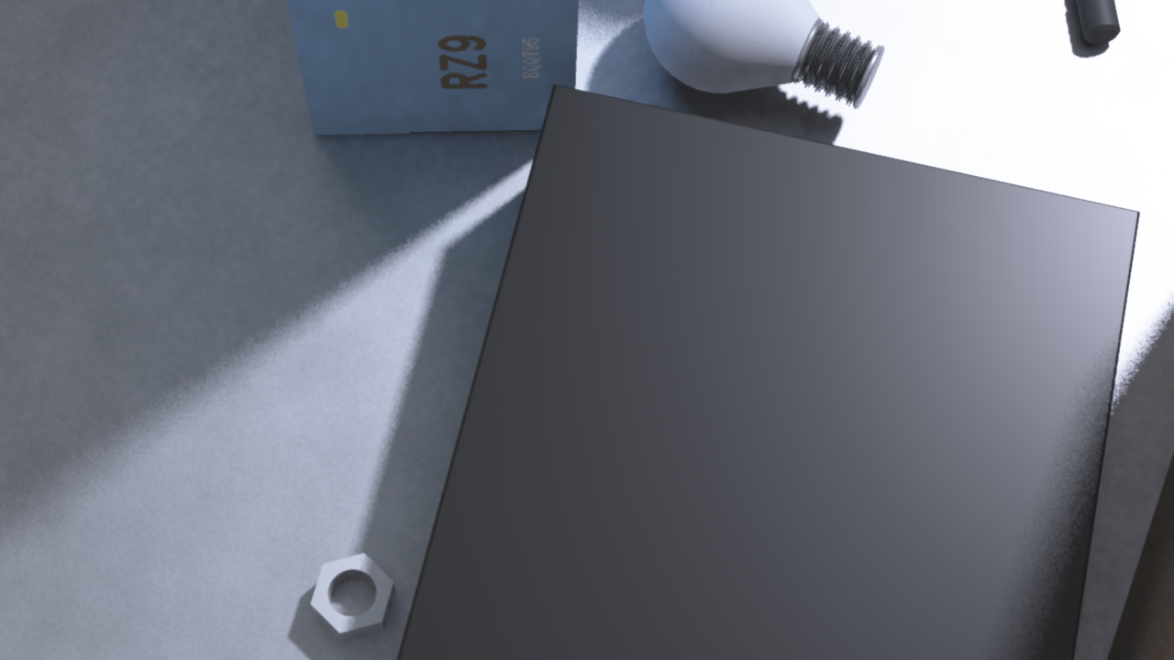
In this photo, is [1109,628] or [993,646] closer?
[993,646]

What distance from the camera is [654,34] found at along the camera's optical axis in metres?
0.505

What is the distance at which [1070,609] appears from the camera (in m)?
0.434

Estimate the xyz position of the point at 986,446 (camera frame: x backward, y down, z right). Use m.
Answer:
(-0.446, 0.024, 0.083)

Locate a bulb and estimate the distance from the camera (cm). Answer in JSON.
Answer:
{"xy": [758, 47], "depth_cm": 49.8}

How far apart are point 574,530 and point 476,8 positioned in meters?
0.116

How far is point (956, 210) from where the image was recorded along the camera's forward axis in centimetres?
46.7

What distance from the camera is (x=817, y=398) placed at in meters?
0.450

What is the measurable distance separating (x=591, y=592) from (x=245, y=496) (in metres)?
0.094

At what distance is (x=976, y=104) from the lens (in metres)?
0.526

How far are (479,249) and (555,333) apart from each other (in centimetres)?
6.0

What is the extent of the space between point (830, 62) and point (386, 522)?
0.148 metres

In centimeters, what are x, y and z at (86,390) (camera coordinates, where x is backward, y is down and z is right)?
(-49.2, 1.4, -11.5)

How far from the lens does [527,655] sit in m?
0.427

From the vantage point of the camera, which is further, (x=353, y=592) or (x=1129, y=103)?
(x=1129, y=103)

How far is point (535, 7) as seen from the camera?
0.466 meters

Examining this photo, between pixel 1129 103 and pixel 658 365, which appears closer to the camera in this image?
pixel 658 365

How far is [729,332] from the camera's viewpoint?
1.493 feet
